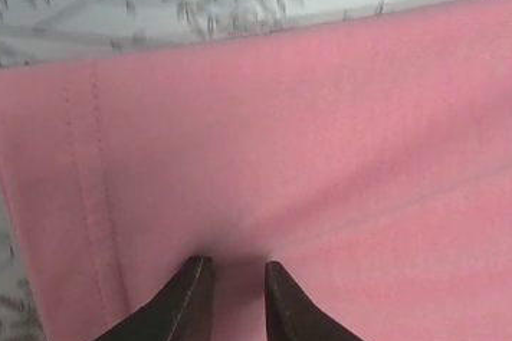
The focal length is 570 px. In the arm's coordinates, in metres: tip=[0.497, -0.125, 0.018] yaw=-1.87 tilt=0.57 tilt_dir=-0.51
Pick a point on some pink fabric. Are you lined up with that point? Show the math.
Pink fabric: at (478, 174)
Where the gripper would land: (233, 269)
Error right in the picture ~ 0.065 m
Error up in the picture ~ 0.024 m
Picture right, in the arm's axes = (cos(yaw), sin(yaw)) = (cos(-1.87), sin(-1.87)) = (-0.295, -0.956)
Picture up, in the arm's axes = (-sin(yaw), cos(yaw)) = (0.956, -0.295)
Move = error right * picture right + error up * picture up = 0.065 * (-0.295, -0.956) + 0.024 * (0.956, -0.295) = (0.004, -0.069) m
Target = tip + move = (0.497, -0.125) + (0.004, -0.069) = (0.501, -0.194) m
Length of the move = sqrt(0.004**2 + (-0.069)**2) = 0.069 m
Lined up (within 0.02 m)? 0.069 >= 0.02, so no
